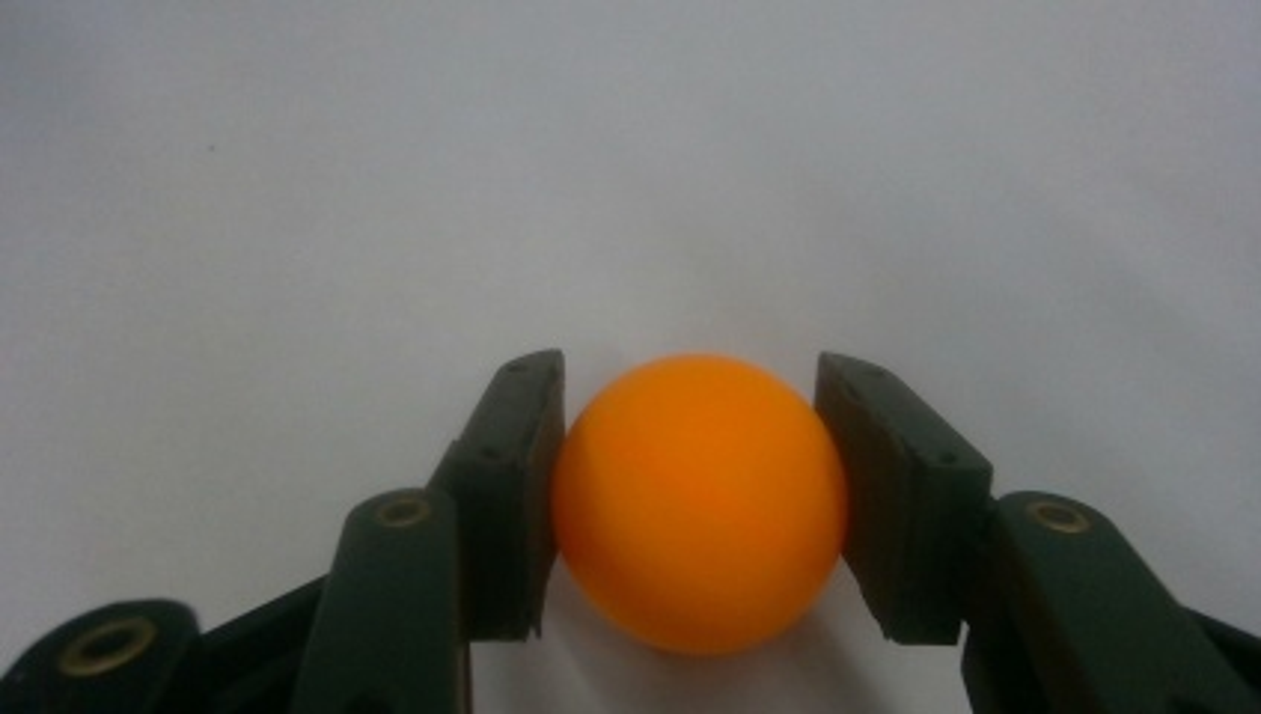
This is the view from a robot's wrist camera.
The width of the orange ball is 3 centimeters.
The depth of the orange ball is 7 centimeters.
